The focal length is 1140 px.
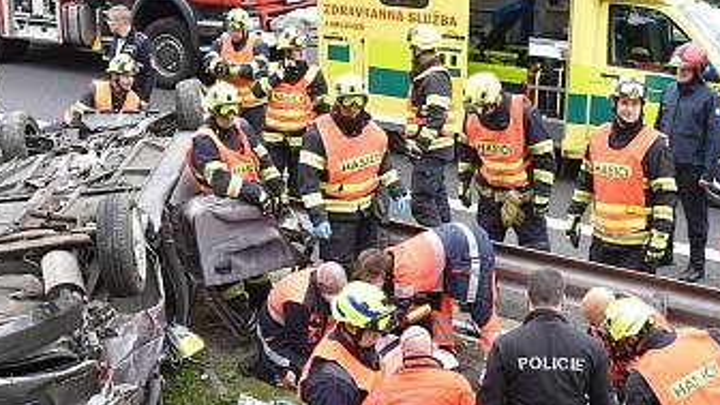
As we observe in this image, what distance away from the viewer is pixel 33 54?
17.4m

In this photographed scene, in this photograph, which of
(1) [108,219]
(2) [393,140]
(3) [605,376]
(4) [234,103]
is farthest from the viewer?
(2) [393,140]

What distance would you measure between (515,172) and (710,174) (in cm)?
155

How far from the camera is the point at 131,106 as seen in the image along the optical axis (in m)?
9.37

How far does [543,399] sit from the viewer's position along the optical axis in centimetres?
458

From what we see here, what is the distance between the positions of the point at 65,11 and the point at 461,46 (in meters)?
6.75

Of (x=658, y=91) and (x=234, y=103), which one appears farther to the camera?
(x=658, y=91)

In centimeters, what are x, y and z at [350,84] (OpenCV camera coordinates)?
(-6, -71, 680)

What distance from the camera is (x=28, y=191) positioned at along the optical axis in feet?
22.6

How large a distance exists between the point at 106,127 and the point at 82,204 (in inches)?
86.2

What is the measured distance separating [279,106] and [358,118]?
2.03 meters

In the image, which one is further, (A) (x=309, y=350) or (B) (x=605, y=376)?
(A) (x=309, y=350)

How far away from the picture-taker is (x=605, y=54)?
9.71m

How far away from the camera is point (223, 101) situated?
687 cm

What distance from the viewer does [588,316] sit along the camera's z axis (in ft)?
17.5

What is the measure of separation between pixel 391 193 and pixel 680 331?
223 centimetres

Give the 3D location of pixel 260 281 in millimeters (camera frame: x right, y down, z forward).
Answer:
(-605, 480, 6883)

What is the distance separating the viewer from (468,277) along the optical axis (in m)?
5.86

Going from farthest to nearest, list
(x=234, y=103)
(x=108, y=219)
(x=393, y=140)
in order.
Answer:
(x=393, y=140)
(x=234, y=103)
(x=108, y=219)

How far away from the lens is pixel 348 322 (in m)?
4.47

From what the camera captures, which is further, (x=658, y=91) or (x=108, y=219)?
(x=658, y=91)

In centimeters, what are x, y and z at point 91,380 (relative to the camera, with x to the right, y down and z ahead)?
(-123, 82, 518)

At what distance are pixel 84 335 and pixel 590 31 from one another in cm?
587
